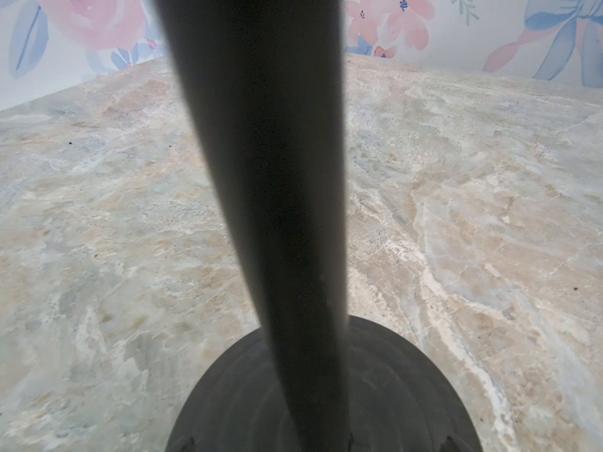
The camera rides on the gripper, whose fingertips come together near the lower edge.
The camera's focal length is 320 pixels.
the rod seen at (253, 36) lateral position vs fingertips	Left by 0.007 m.
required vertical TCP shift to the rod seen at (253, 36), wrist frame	Up by 0.093 m.
